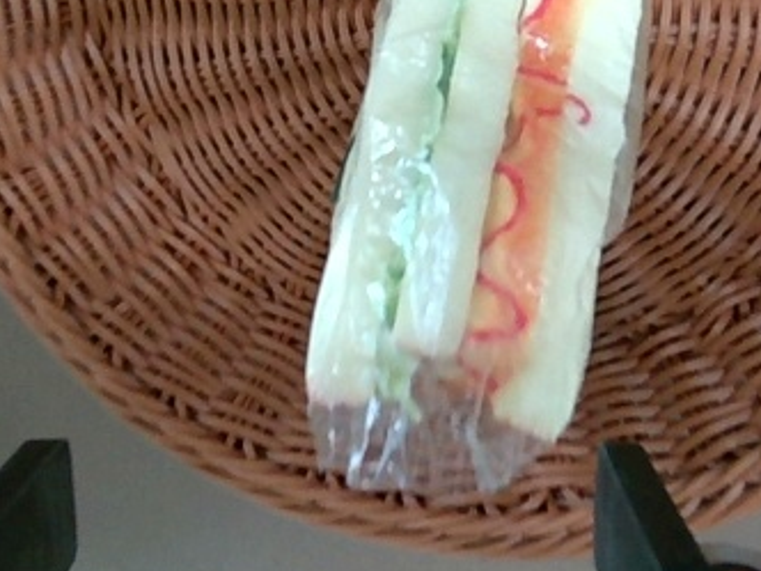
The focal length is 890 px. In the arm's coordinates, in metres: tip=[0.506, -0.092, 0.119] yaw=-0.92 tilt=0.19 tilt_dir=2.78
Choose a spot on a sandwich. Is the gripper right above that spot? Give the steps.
Sandwich: pixel (493, 136)
Where the gripper would land: (341, 454)
Gap right in the picture ~ 0.025 m
Gap up in the picture ~ 0.055 m
Picture right, in the arm's axes = (cos(yaw), sin(yaw)) = (cos(-0.92), sin(-0.92)) = (0.606, -0.796)
Picture up, in the arm's axes = (-sin(yaw), cos(yaw)) = (0.796, 0.606)
Move = gap right * picture right + gap up * picture up = 0.025 * (0.606, -0.796) + 0.055 * (0.796, 0.606) = (0.059, 0.013) m
Target = tip + move = (0.506, -0.092) + (0.059, 0.013) = (0.565, -0.079) m
Length of the move = sqrt(0.059**2 + 0.013**2) = 0.060 m
Lined up (within 0.02 m)? 0.060 >= 0.02, so no
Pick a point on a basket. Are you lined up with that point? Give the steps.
Basket: pixel (83, 21)
Where the gripper would land: (341, 454)
Gap right in the picture ~ -0.100 m
Gap up in the picture ~ 0.067 m
Picture right, in the arm's axes = (cos(yaw), sin(yaw)) = (cos(-0.92), sin(-0.92)) = (0.606, -0.796)
Picture up, in the arm's axes = (-sin(yaw), cos(yaw)) = (0.796, 0.606)
Move = gap right * picture right + gap up * picture up = -0.100 * (0.606, -0.796) + 0.067 * (0.796, 0.606) = (-0.007, 0.120) m
Target = tip + move = (0.506, -0.092) + (-0.007, 0.120) = (0.499, 0.028) m
Length of the move = sqrt((-0.007)**2 + 0.120**2) = 0.120 m
Lined up (within 0.02 m)? 0.120 >= 0.02, so no
